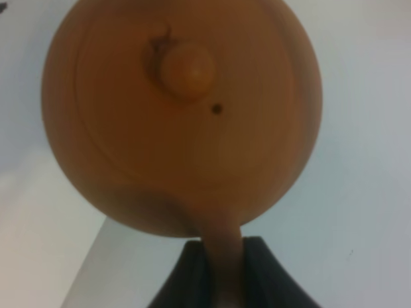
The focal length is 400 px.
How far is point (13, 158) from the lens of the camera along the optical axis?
0.262 meters

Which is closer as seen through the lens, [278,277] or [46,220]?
[278,277]

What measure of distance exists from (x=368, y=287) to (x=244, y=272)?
1.349 feet

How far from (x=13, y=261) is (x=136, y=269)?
14.6cm

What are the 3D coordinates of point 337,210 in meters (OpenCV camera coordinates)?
(0.137, 0.058, 0.421)

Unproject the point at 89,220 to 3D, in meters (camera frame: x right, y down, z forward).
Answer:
(-0.108, 0.062, 0.377)

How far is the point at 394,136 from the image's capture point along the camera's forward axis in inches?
15.50

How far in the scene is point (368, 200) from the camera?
0.420 meters

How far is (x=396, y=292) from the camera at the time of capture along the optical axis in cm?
46.1

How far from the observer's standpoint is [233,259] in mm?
106

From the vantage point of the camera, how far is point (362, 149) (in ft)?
1.297

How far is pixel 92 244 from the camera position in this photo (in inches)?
15.89

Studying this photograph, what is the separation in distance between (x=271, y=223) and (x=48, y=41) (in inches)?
10.82

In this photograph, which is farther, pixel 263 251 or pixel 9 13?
pixel 9 13

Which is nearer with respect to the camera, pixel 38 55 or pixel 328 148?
pixel 38 55

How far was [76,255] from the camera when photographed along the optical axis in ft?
1.269

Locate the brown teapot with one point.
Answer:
[181, 112]

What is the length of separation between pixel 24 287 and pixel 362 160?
12.92 inches
